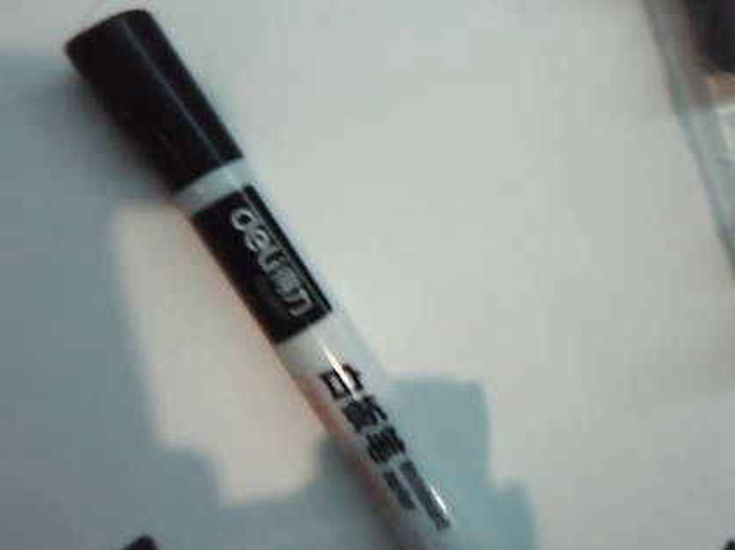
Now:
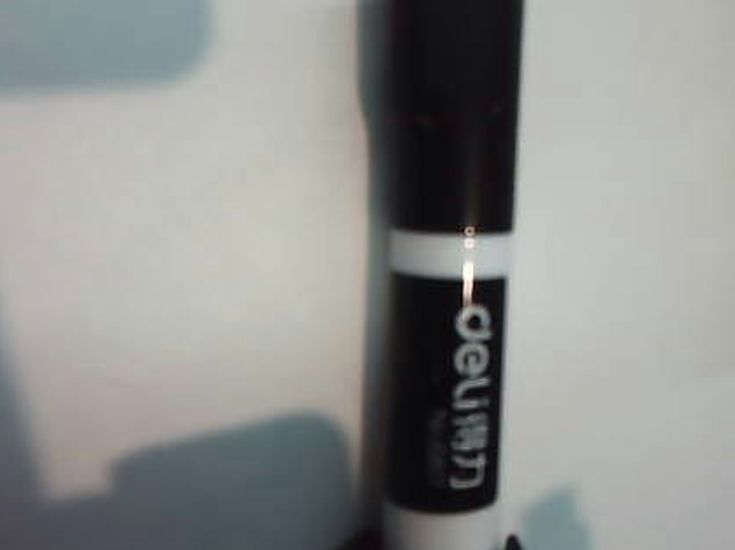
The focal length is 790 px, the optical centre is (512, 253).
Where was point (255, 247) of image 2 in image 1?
[396, 304]
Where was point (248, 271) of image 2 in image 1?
[392, 317]
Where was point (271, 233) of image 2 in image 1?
[405, 296]
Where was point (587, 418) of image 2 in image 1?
[599, 423]
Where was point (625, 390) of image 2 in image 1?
[626, 407]
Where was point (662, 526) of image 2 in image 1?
[660, 509]
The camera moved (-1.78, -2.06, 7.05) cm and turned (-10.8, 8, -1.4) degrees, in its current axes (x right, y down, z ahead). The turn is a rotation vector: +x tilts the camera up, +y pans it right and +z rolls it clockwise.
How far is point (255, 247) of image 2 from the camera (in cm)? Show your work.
In image 1: (396, 304)
Lens distortion: small
Without the rotation = (396, 304) rotated by (10.8, -8, 1.4) degrees = (279, 149)
Shift in y = 149 - 247 = -98 px
Pixels from centre = 149 - 253 = -104 px
Depth = (focal length * move down - pixels from centre * move ahead) / shift = (790 * (-2.06) - (-104) * 7.05) / (-98) = (-1627.4 - (-733.2)) / (-98) = -894.2 / (-98) = 9.1 cm
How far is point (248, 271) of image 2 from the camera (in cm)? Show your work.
In image 1: (392, 317)
Lens distortion: small
Without the rotation = (392, 317) rotated by (10.8, -8, 1.4) degrees = (275, 163)
Shift in y = 163 - 271 = -108 px
Pixels from centre = 163 - 253 = -90 px
Depth = (focal length * move down - pixels from centre * move ahead) / shift = (790 * (-2.06) - (-90) * 7.05) / (-108) = (-1627.4 - (-634.5)) / (-108) = -992.9 / (-108) = 9.2 cm
